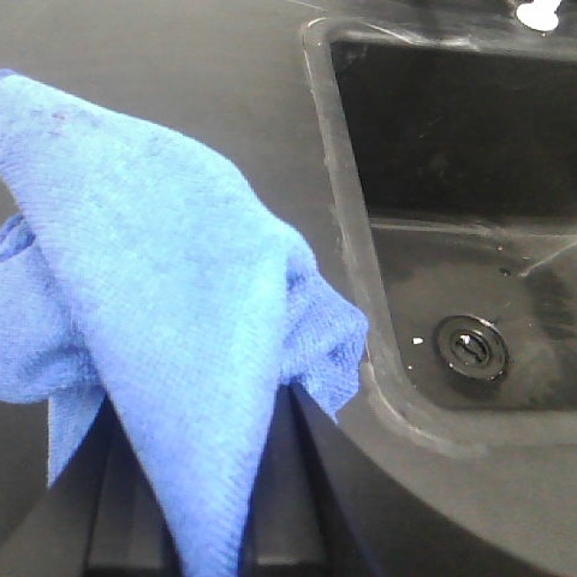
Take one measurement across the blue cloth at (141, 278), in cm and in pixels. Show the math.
True size ~ 7.0 cm
Edge pixels: (48, 417), (224, 158)
Size in the image = sqrt((224 - 48)**2 + (417 - 158)**2) = 313 px
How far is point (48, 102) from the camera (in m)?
0.135
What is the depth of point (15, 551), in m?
0.076
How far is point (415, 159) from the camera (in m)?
0.744
